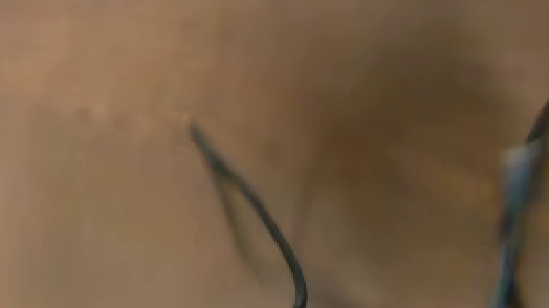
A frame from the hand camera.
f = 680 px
nearer item, pixel <97, 13> vs pixel <489, 302>: pixel <489, 302>
nearer item, pixel <304, 116> vs pixel <38, 17>: pixel <304, 116>
nearer item, pixel <193, 66> vs pixel <394, 216>: pixel <394, 216>
pixel <526, 19> camera depth: 300 millimetres
dist pixel <38, 17> to pixel <526, 19>: 487 millimetres
Euclidean pixel <97, 13>–pixel <394, 216>: 355 millimetres
